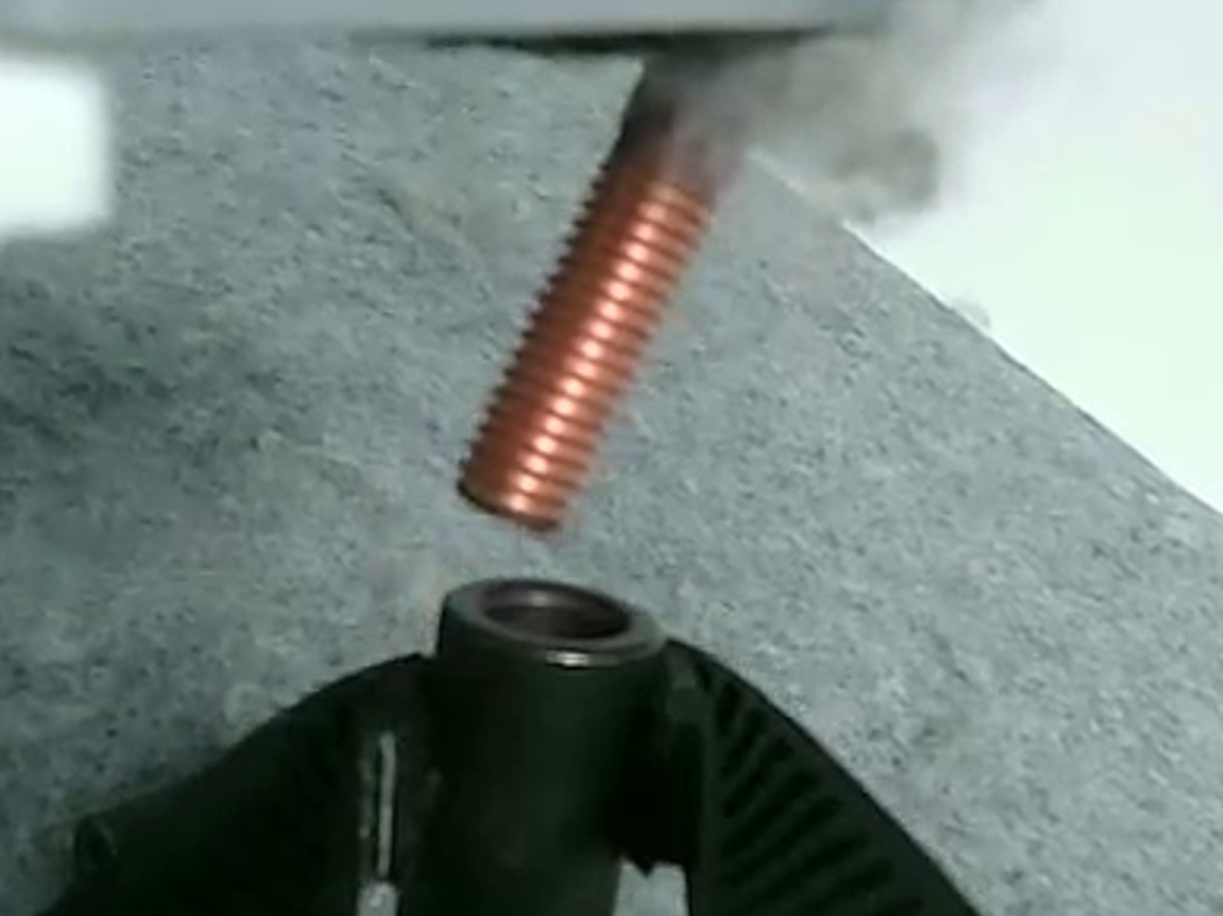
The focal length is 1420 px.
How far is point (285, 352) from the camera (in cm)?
31.6
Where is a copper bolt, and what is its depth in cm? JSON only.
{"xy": [652, 200], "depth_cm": 11.0}
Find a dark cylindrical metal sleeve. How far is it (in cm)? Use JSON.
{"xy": [548, 668], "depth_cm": 12.0}
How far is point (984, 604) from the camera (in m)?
0.35
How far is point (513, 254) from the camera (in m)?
0.39
